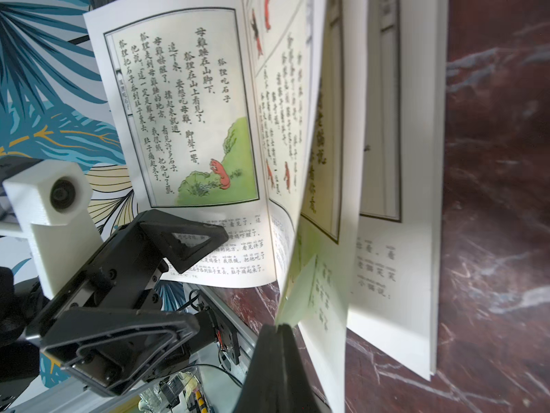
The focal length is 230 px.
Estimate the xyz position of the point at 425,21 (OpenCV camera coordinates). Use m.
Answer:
(0.069, -0.079, 0.104)

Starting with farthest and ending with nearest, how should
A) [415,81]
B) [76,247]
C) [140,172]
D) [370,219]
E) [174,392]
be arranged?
[174,392] → [140,172] → [76,247] → [370,219] → [415,81]

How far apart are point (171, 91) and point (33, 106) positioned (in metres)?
0.589

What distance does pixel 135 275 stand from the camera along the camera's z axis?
20.3 cm

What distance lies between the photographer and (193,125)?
0.699ft

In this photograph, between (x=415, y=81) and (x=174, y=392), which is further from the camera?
(x=174, y=392)

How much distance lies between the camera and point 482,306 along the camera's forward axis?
0.368 ft

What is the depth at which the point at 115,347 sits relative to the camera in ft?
0.492

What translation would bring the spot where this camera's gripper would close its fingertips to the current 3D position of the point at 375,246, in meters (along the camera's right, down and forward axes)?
(0.065, -0.025, 0.054)

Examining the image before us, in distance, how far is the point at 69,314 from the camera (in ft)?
0.451

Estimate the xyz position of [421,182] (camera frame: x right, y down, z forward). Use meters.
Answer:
(0.077, -0.012, 0.121)

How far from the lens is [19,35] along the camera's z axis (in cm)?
51.8

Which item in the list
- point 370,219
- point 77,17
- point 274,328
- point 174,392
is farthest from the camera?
point 174,392

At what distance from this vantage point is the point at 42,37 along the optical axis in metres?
0.539

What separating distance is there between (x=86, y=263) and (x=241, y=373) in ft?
1.164

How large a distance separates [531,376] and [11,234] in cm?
28.3

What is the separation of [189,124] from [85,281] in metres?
0.143

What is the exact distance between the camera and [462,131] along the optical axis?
103 millimetres

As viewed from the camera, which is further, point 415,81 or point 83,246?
point 83,246

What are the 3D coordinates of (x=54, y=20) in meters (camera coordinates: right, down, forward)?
(-0.532, -0.418, 0.550)

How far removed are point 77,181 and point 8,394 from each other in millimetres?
204

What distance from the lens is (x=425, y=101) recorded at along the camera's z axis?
0.366ft

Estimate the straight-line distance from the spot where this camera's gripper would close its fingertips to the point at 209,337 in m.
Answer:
0.438

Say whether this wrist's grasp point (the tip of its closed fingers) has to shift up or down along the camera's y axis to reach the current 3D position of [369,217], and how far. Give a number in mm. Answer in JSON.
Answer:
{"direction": "up", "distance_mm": 43}

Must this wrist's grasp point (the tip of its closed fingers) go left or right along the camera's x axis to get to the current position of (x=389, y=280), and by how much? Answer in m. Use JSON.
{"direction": "right", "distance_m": 0.072}

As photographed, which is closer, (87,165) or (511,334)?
(511,334)

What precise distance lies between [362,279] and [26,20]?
0.853 m
